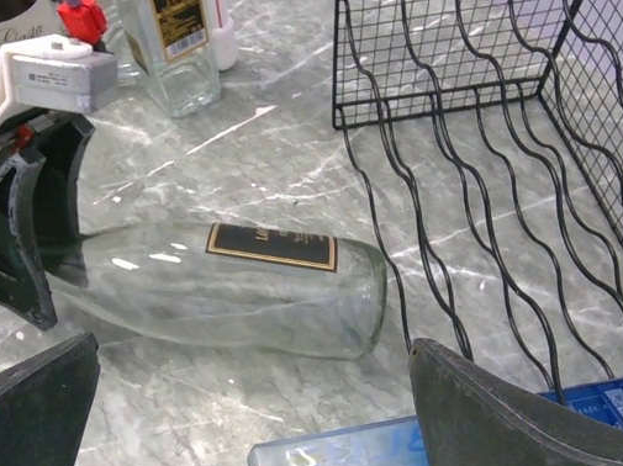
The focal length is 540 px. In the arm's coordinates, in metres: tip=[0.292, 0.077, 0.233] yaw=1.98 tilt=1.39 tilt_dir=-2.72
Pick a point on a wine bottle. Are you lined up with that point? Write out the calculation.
Wine bottle: at (9, 15)
Spot straight below the gripper: (281, 464)
Error right in the picture: about -0.226 m
Error up in the picture: about 0.359 m
Picture right, in the arm's axes = (cos(yaw), sin(yaw)) = (cos(1.98), sin(1.98)) = (-0.398, 0.917)
Picture up, in the arm's axes = (-sin(yaw), cos(yaw)) = (-0.917, -0.398)
Move = error right * picture right + error up * picture up = -0.226 * (-0.398, 0.917) + 0.359 * (-0.917, -0.398) = (-0.239, -0.350) m
Target = tip + move = (0.292, 0.077) + (-0.239, -0.350) = (0.053, -0.273) m
Distance to move = sqrt((-0.239)^2 + (-0.350)^2) = 0.424 m
Lined up (within 0.02 m)? 0.424 >= 0.02, so no
